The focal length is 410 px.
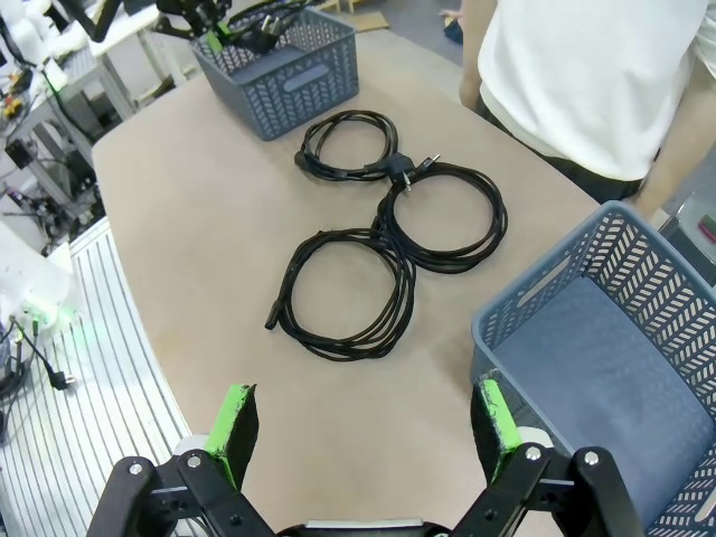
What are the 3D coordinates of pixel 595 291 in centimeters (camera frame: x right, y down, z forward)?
(28.5, 1.7, 42.8)

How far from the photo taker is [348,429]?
398 millimetres

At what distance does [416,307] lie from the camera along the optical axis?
18.01 inches

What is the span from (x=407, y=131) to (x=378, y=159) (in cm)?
7.5

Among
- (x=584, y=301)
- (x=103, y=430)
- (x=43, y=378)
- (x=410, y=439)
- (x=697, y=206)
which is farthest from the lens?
(x=697, y=206)

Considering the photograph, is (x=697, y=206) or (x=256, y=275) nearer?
(x=256, y=275)

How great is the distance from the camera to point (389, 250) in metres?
0.49

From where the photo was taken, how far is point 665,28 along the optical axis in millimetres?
302

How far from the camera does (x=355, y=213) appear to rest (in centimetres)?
53.9

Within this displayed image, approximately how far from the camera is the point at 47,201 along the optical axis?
1.69 m

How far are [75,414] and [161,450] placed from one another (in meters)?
0.22

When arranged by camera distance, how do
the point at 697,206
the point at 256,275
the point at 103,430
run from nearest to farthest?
the point at 256,275 → the point at 103,430 → the point at 697,206

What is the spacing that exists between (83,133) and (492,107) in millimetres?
2005

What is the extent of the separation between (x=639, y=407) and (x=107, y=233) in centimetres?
101.3

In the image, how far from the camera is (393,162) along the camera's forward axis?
0.51 metres

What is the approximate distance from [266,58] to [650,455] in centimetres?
96.7

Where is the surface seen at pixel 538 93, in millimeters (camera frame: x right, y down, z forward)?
(258, -262, 497)

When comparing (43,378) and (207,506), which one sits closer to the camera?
(207,506)

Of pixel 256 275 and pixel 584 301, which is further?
pixel 256 275

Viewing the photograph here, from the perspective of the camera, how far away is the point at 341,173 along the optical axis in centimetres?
54.1

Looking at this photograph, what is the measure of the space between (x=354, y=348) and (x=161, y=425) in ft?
1.21

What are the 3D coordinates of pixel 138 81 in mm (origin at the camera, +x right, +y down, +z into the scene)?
(-1532, -1367, 2300)

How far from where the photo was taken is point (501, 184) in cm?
53.1
